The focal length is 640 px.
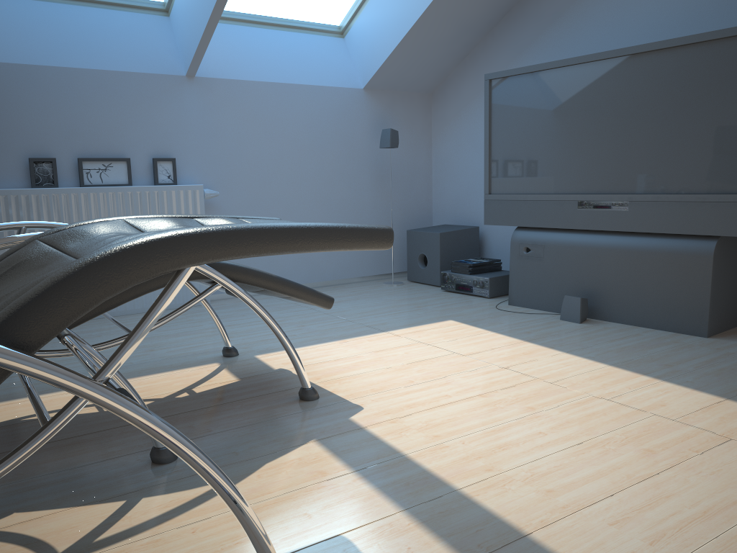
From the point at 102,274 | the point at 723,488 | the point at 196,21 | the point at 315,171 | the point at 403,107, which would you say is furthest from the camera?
the point at 403,107

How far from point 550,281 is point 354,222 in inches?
70.2

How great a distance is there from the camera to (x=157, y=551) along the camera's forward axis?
1397 millimetres

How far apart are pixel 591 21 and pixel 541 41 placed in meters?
0.40

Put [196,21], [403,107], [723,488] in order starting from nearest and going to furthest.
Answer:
1. [723,488]
2. [196,21]
3. [403,107]

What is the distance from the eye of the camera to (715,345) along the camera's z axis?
2953mm

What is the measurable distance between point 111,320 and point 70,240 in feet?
2.91

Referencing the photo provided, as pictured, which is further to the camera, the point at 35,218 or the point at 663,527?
the point at 35,218

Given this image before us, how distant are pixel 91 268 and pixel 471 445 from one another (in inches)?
50.4

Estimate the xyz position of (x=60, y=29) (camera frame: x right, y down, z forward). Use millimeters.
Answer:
(-1865, -1491, 3860)

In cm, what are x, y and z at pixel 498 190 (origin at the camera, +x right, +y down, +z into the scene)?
(83, -55, 406)

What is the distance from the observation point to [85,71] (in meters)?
3.83

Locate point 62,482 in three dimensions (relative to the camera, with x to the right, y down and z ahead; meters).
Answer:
(-0.83, 0.56, 1.73)

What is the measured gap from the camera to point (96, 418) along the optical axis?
2.21 m

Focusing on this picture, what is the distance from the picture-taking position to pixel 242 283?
2.23 metres

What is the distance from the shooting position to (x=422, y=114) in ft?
17.3

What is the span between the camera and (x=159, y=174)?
4096mm

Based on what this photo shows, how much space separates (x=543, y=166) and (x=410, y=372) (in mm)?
1765

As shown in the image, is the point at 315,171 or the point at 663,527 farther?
the point at 315,171

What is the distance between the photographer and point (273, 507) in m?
1.57

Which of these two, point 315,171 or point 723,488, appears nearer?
point 723,488

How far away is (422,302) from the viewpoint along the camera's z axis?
417cm

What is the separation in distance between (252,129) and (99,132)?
101 cm
